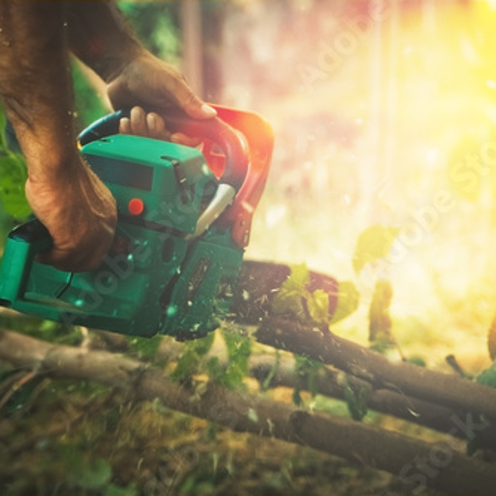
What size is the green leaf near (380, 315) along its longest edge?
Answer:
3.1 inches
